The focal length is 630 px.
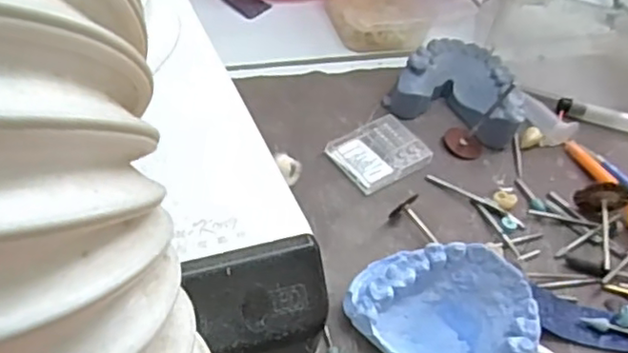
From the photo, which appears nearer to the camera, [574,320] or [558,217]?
[574,320]

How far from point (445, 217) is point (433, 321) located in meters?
0.068

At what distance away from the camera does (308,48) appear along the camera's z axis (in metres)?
0.394

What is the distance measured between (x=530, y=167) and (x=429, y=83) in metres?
0.069

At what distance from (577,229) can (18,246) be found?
12.01 inches

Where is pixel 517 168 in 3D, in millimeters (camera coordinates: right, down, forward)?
(104, -3, 351)

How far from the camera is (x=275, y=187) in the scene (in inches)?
8.61

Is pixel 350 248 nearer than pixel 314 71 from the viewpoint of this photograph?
Yes

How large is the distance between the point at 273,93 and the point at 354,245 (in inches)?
4.06

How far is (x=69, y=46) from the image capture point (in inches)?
2.89

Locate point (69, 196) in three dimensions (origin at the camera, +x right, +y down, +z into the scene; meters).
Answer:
(-0.029, 0.002, 0.072)

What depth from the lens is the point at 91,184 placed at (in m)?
0.076

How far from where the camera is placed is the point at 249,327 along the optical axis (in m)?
0.193

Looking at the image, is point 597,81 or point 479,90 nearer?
point 479,90

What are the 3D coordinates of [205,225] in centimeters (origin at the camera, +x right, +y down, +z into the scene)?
(-3.5, 1.6, 19.8)

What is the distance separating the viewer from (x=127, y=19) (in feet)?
0.294

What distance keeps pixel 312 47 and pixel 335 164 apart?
0.334 ft

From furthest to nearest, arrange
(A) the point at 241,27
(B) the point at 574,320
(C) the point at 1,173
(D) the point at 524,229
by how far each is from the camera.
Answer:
(A) the point at 241,27 > (D) the point at 524,229 > (B) the point at 574,320 > (C) the point at 1,173

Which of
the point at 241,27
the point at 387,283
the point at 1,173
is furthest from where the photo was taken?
the point at 241,27

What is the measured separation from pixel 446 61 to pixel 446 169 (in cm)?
6.9

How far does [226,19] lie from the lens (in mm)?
393

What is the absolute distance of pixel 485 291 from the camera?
10.20 inches

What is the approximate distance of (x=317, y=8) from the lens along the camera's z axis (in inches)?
16.41
